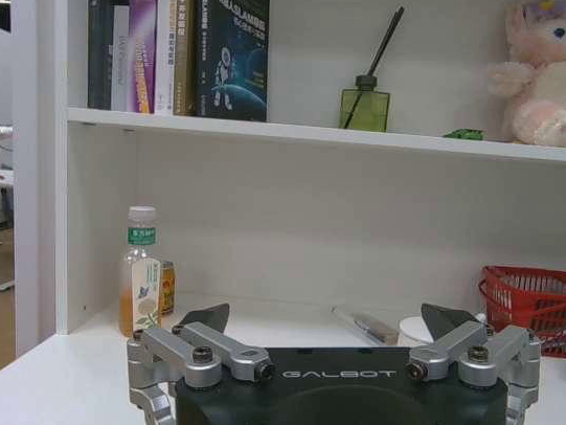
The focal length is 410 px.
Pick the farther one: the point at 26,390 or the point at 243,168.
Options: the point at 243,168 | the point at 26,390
the point at 243,168
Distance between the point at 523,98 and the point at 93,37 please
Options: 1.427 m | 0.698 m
0.698 m
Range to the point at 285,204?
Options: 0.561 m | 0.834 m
0.834 m
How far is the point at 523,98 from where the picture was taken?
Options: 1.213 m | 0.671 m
0.671 m
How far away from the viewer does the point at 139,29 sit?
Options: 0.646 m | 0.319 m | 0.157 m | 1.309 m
0.646 m
